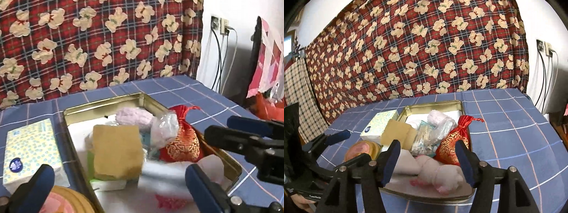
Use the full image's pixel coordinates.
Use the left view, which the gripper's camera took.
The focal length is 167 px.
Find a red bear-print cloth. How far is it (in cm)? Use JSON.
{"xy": [41, 14], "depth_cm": 34.7}
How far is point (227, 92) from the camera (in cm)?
86.6
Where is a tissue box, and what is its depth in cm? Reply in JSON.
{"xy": [34, 150], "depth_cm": 22.1}
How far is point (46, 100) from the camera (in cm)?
48.0
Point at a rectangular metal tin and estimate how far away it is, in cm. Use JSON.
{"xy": [230, 161], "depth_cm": 20.5}
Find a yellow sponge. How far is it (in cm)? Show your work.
Pixel: (117, 152)
Opposite edges: (116, 126), (116, 179)
Apparent span = 179 − 126 = 53 px
Actual span ≈ 6.5 cm
Distance = focal length × actual span ÷ apparent span = 167 × 6.5 ÷ 53 = 20.5 cm
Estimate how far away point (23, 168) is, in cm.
19.4
